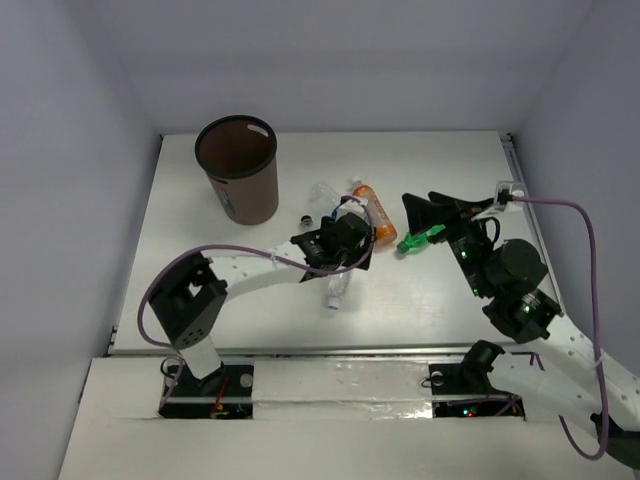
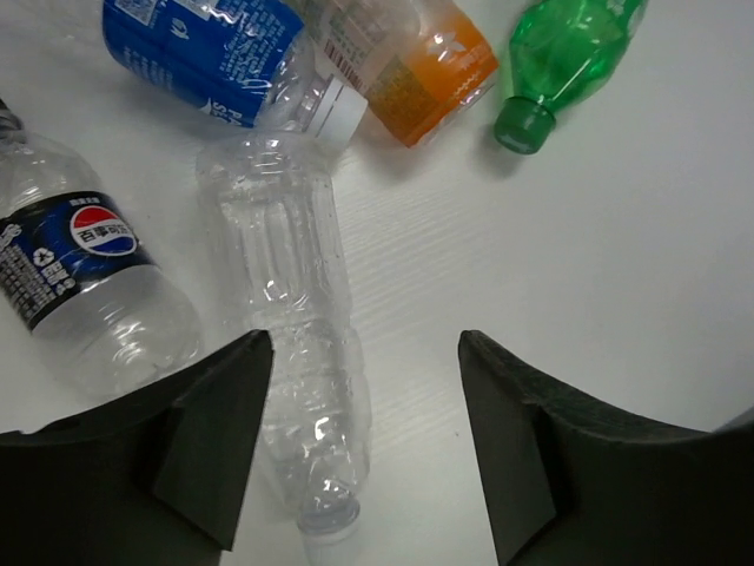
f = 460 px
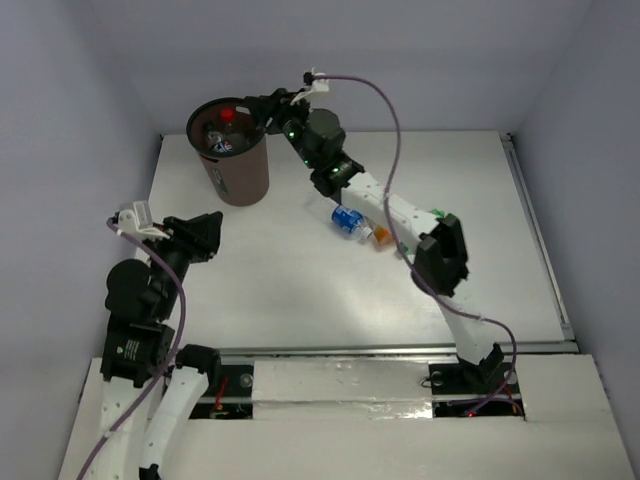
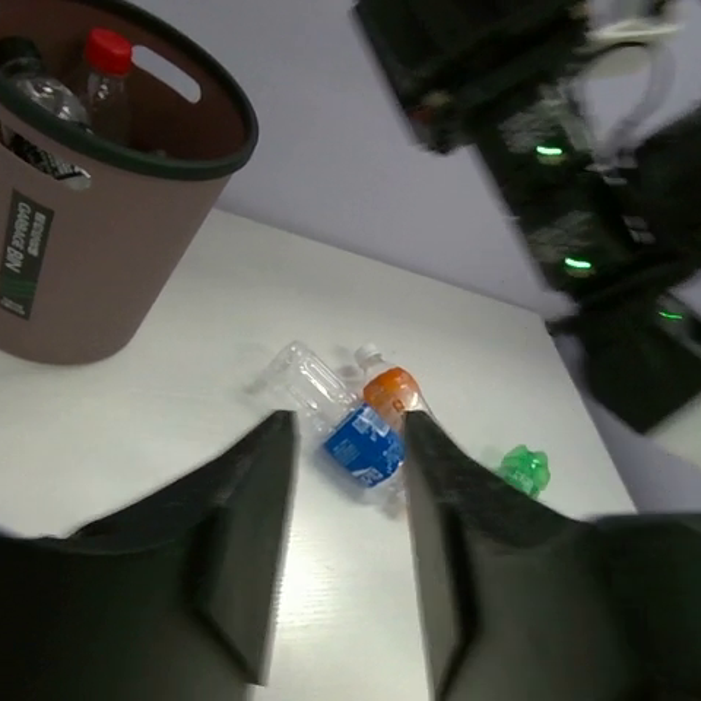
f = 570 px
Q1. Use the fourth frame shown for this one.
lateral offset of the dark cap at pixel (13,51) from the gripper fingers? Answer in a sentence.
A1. To be in line with the dark cap at pixel (13,51), the fingertips should slide 23.3cm to the left.

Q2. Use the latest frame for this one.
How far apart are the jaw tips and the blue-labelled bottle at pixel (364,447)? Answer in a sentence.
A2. From the end effector fingertips to the blue-labelled bottle at pixel (364,447) it is 42.6cm.

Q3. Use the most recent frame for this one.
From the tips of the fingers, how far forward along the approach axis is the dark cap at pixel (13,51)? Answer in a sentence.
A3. The fingertips would come level with the dark cap at pixel (13,51) after a forward move of 32.2cm.

